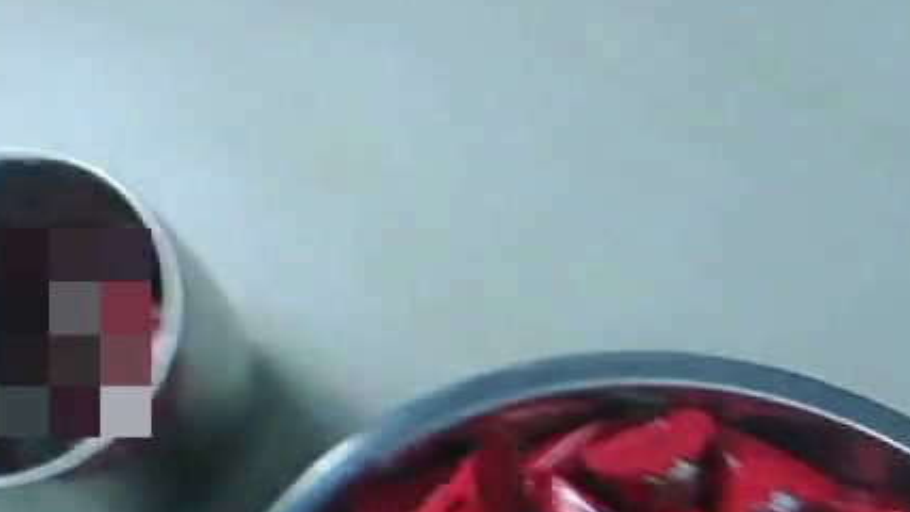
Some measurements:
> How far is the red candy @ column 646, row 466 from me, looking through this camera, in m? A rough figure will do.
roughly 0.23 meters
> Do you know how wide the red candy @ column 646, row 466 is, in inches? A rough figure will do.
roughly 1 inch
